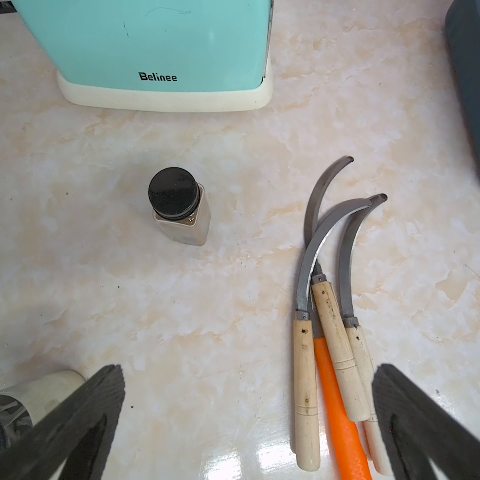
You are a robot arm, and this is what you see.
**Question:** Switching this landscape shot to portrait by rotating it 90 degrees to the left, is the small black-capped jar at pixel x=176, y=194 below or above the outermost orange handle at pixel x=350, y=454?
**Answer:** below

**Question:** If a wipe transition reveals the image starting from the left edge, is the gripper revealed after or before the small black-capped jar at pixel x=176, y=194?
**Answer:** after

